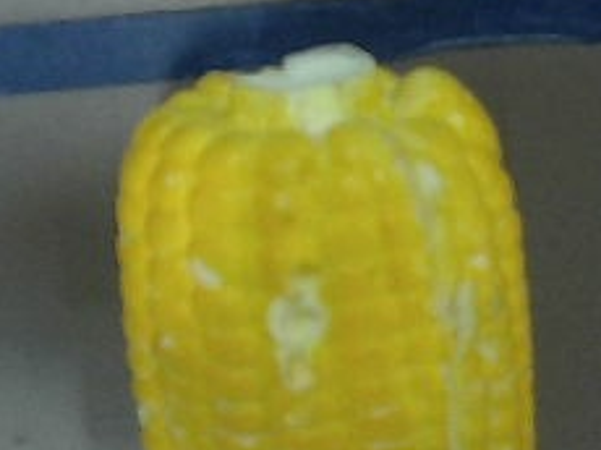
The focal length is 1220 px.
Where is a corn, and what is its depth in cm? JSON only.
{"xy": [322, 236], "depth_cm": 12.6}
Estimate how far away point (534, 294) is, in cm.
17.4
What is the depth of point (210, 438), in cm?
13.5
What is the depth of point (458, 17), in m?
0.165
